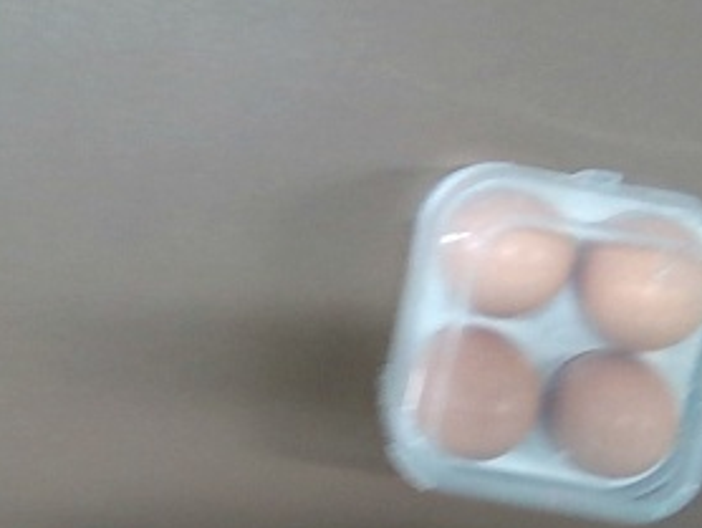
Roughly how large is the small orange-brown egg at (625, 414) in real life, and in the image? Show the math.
Actual span ≈ 4.0 cm
Edge pixels: (546, 414), (678, 414)
Span in pixels = 678 − 546 = 132 px
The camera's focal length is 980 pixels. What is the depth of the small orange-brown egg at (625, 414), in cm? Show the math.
Distance = focal length × actual span ÷ span in pixels = 980 × 4.0 ÷ 132 = 29.7 cm
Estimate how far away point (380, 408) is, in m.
0.35
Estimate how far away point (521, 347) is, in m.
0.31
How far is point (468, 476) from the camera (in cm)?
32.7
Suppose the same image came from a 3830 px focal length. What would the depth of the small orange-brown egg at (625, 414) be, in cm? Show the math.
Distance = focal length × actual span ÷ span in pixels = 3830 × 4.0 ÷ 132 = 116.1 cm
